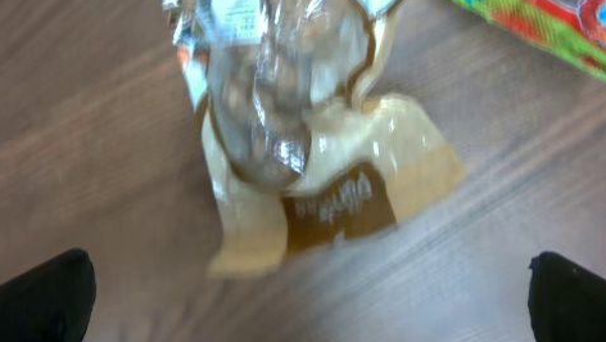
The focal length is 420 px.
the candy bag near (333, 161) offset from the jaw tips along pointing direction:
144 millimeters
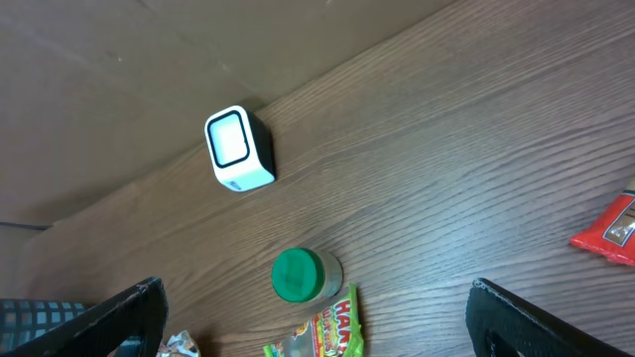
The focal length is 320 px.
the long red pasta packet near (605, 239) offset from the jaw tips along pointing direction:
187 millimeters
